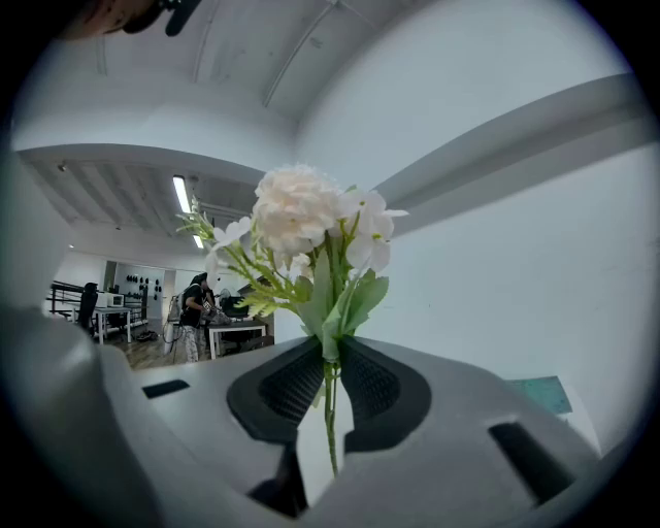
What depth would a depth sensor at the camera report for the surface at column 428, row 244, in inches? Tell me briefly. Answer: Around 20.0 in.
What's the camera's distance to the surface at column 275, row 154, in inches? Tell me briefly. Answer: Depth: 49.1 in.
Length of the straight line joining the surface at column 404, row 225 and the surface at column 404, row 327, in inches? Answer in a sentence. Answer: That's roughly 16.0 in.
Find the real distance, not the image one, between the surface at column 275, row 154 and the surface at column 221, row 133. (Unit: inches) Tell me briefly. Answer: approx 20.9 in
